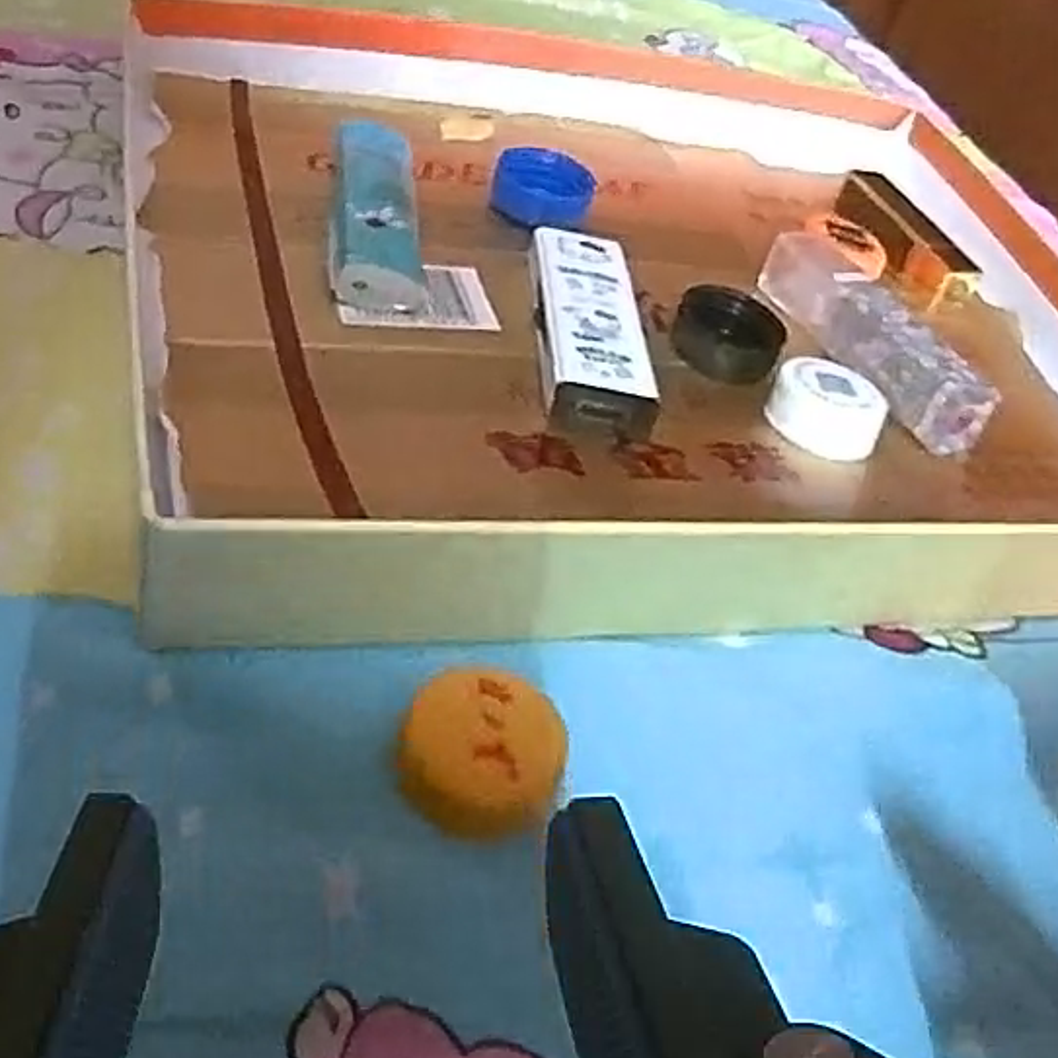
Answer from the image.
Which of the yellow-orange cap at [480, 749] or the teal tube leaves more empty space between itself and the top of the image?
The yellow-orange cap.
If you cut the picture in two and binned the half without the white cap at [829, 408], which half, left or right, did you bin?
Left.
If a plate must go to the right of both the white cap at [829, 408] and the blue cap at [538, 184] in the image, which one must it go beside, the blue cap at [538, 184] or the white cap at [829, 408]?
The white cap.
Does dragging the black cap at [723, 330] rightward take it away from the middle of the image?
Yes.
